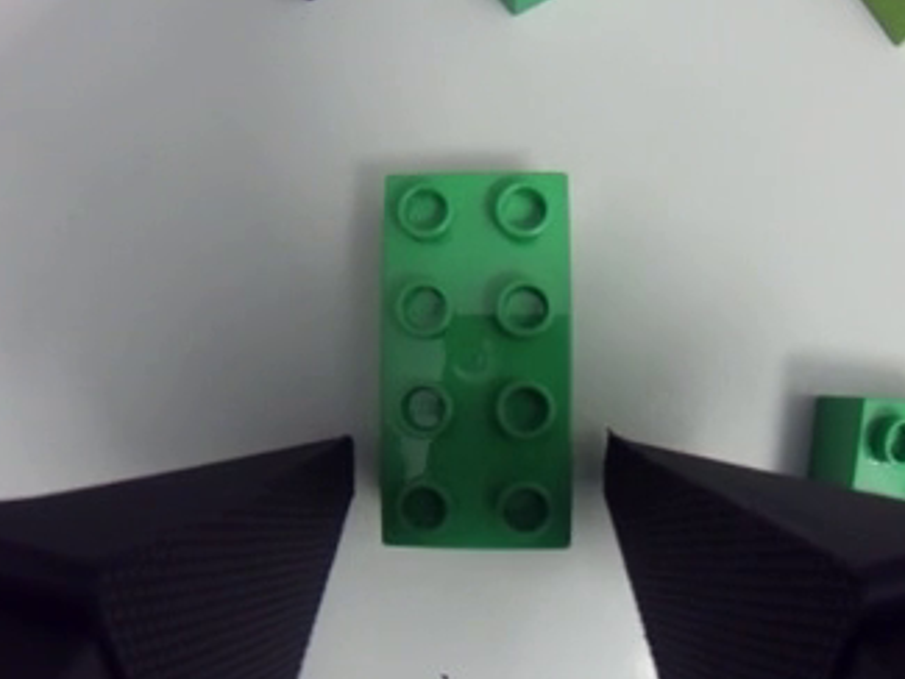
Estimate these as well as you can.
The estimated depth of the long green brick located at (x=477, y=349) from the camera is 4.0in.
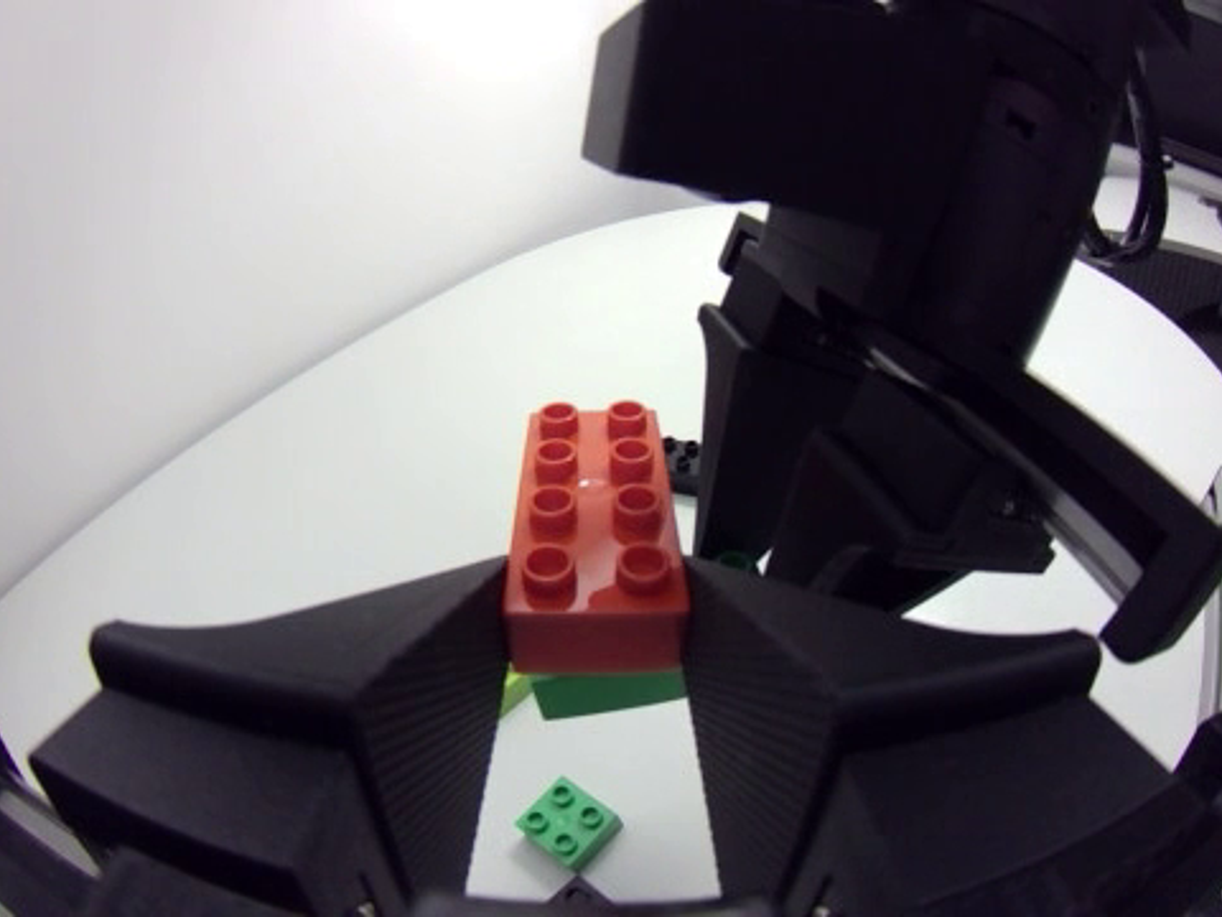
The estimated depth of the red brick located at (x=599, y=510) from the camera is 4.4in.
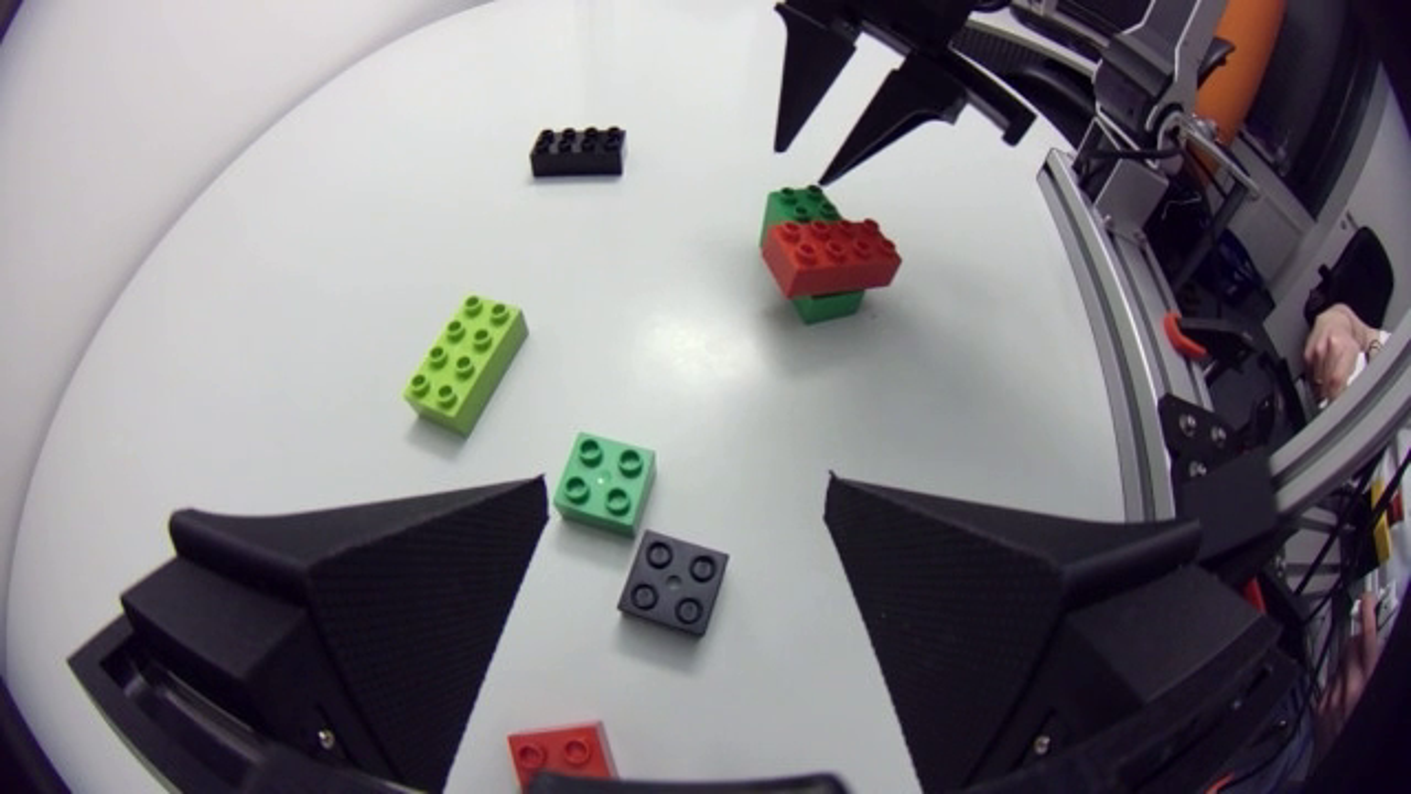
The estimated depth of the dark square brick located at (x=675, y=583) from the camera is 6.3in.
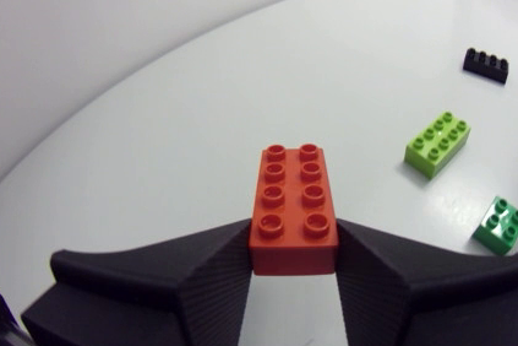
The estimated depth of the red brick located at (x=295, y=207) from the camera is 4.2in.
